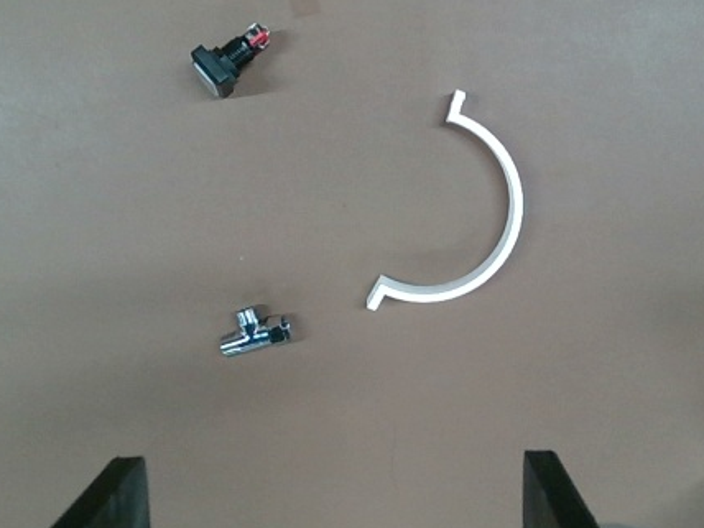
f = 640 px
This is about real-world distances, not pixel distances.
- Measure how far the spot at pixel 324,492 and the spot at pixel 405,227 are from each other.
- approximately 0.253 metres
- I need the actual distance from the spot at pixel 584,206 to the spot at pixel 264,277, not the on-screen one.
- approximately 0.281 metres
- Compute the norm of the vector from the spot at pixel 160,425 to the spot at pixel 7,433.
- approximately 0.141 metres
- Quick one: depth of the spot at pixel 160,425?
- approximately 0.588 metres
